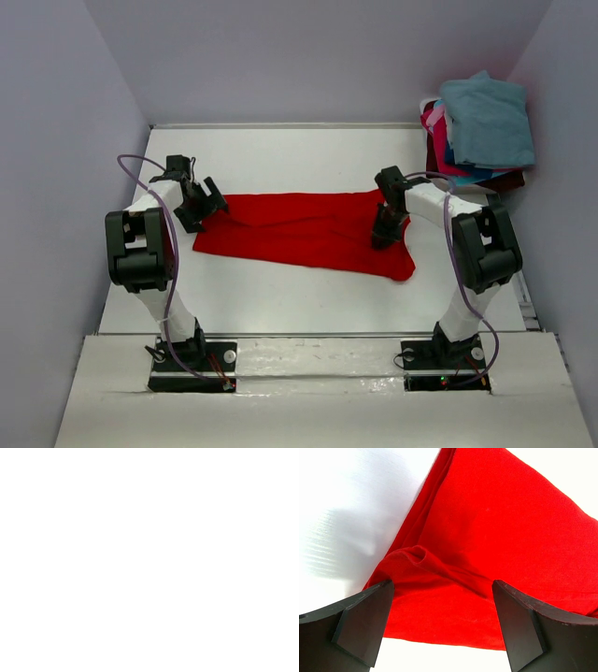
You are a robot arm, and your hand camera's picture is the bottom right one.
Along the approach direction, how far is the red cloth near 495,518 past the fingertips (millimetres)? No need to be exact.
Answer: approximately 47 mm
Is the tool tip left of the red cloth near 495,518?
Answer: yes
